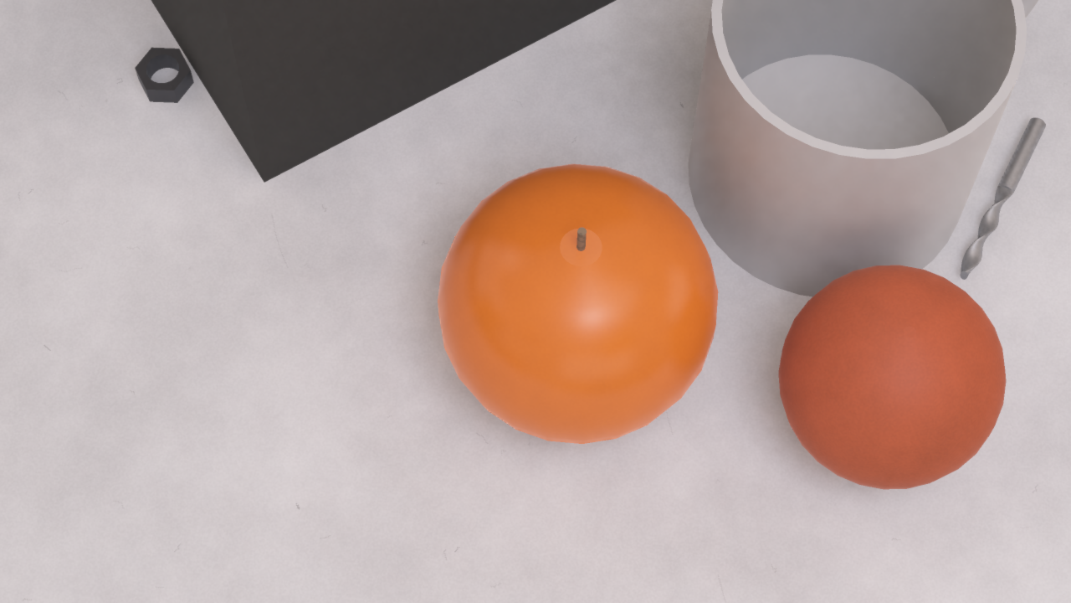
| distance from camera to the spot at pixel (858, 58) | 72cm |
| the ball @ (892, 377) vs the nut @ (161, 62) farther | the nut |
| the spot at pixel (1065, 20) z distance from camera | 73cm |
